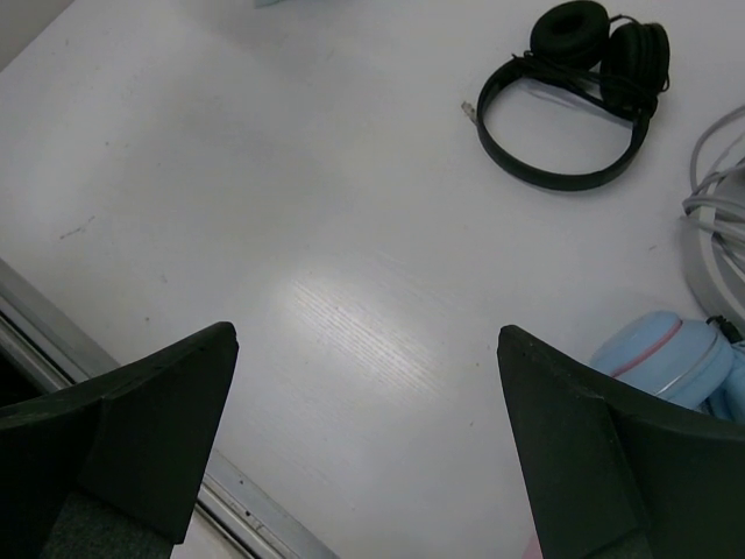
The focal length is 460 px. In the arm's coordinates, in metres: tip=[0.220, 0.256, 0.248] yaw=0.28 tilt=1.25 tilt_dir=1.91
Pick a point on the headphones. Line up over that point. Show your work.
Headphones: pixel (570, 41)
Going straight down, the gripper lands at: (426, 405)
Error right in the picture ≈ 0.140 m
Error up in the picture ≈ 0.302 m
Picture right, in the arm's axes = (cos(yaw), sin(yaw)) = (cos(0.28), sin(0.28)) = (0.961, 0.276)
Picture up, in the arm's axes = (-sin(yaw), cos(yaw)) = (-0.276, 0.961)
Move = error right * picture right + error up * picture up = 0.140 * (0.961, 0.276) + 0.302 * (-0.276, 0.961) = (0.051, 0.329) m
New position = tip + move = (0.220, 0.256) + (0.051, 0.329) = (0.271, 0.585) m
Length of the move = sqrt(0.051^2 + 0.329^2) = 0.333 m
Lined up before moving (within 0.02 m)? 0.333 >= 0.02, so no
